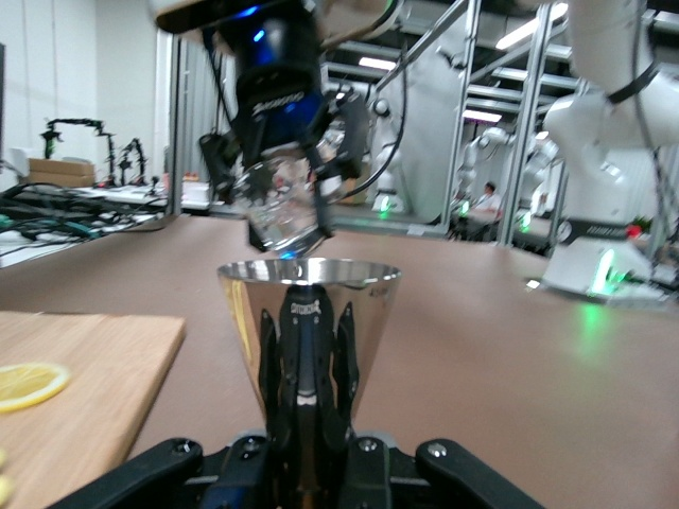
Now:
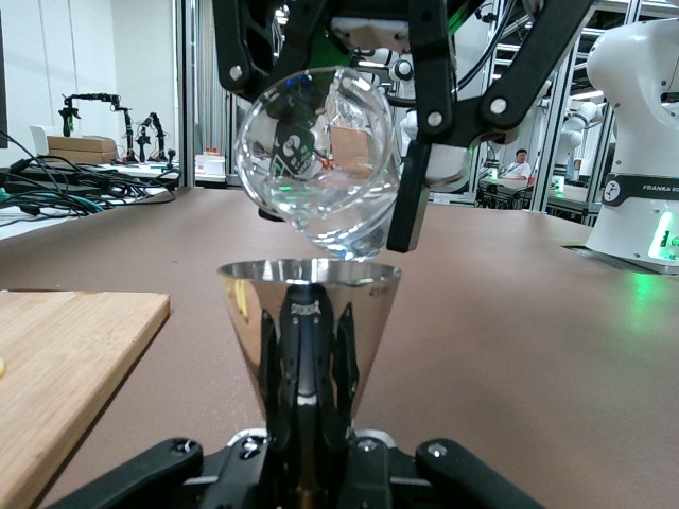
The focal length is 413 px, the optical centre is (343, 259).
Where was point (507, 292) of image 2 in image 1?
[472, 319]
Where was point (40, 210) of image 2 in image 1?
[39, 236]
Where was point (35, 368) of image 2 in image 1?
[92, 377]
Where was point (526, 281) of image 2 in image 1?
[489, 310]
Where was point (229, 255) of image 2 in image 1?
hidden
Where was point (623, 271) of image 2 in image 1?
[574, 303]
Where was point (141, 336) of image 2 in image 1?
[169, 353]
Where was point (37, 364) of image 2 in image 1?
[93, 374]
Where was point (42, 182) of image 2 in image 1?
[38, 209]
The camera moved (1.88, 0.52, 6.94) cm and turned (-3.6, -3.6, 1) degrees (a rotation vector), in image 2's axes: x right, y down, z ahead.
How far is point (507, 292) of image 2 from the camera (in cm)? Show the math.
In image 1: (472, 319)
Lens distortion: small
Corrected for the turn = (472, 319) rotated by (3.6, 3.6, -1) degrees = (501, 291)
Disparity in x = 501 - 507 = -6 px, too small to triangulate
Depth by eye ≈ 50.4 cm
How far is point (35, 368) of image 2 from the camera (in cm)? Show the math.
In image 1: (92, 377)
Lens distortion: small
Corrected for the turn = (92, 377) rotated by (3.6, 3.6, -1) degrees = (132, 350)
Disparity in x = 132 - 35 = 97 px
Pixels from centre = 132 - 343 = -211 px
Depth = (focal length × move right - pixels from centre × move ahead) / disparity = (413 × 1.88 - (-211) × 6.94) / 97 = (776.44 - (-1464.34)) / 97 = 2240.78 / 97 = 23.1 cm
